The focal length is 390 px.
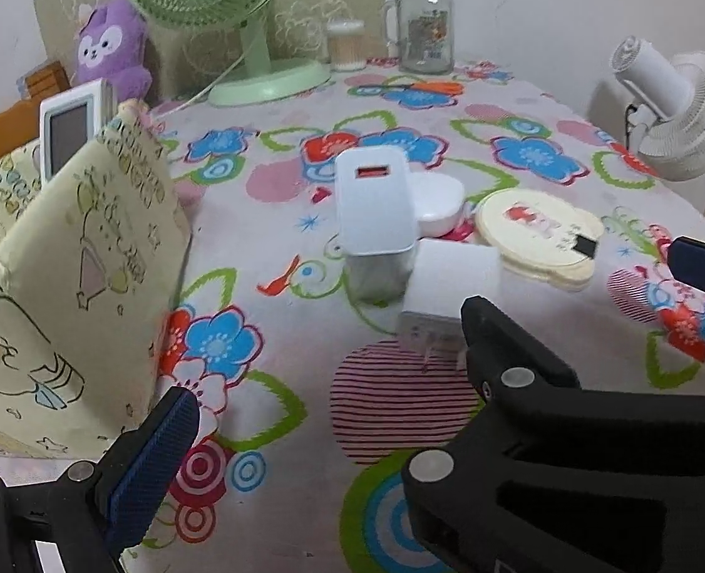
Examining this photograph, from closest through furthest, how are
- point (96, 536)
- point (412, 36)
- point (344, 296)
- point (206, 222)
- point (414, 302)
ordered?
point (96, 536)
point (414, 302)
point (344, 296)
point (206, 222)
point (412, 36)

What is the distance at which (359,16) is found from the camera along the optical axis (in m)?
0.508

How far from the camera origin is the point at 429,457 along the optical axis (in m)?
0.061

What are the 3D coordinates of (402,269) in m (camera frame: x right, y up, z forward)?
(0.020, 0.007, 0.152)

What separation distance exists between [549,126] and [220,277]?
32.8 centimetres

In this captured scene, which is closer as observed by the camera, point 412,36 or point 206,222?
point 206,222

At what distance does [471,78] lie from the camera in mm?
446

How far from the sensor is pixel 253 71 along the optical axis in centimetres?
45.1

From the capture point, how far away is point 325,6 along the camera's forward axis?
491 mm

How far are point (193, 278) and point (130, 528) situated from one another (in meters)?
0.157

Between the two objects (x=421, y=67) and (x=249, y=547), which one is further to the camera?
(x=421, y=67)

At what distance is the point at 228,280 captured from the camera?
199 mm

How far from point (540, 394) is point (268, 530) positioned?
0.100 metres

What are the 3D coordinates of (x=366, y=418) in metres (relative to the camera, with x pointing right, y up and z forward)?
(0.005, -0.050, 0.139)

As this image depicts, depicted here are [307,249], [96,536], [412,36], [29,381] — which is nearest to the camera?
[96,536]

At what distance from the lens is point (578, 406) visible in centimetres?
5.9

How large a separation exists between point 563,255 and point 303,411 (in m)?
0.149

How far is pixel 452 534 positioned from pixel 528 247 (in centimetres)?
16.2

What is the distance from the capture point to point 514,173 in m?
0.255

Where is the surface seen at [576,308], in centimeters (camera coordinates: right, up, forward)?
(10.9, -1.1, 16.5)

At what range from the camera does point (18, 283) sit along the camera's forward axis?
0.237ft

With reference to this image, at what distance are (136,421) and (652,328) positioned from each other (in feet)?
0.774

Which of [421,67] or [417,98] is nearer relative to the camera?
[417,98]
